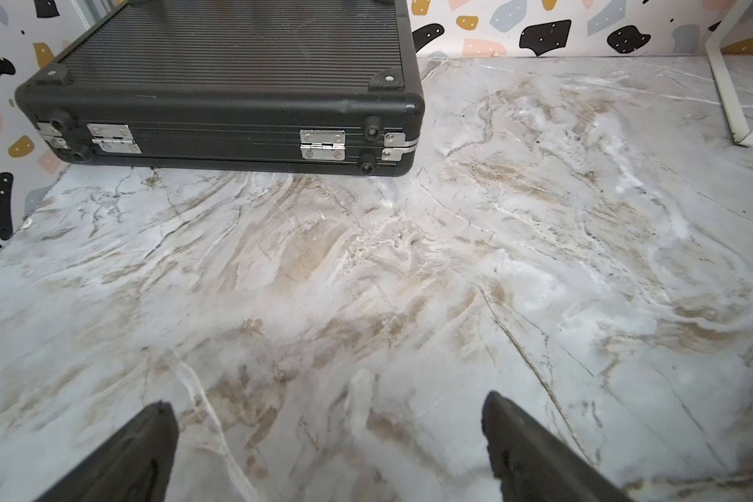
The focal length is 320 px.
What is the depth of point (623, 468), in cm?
14.4
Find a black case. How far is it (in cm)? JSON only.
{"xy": [225, 81], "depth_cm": 23.1}
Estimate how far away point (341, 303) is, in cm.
19.5
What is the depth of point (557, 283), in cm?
20.0
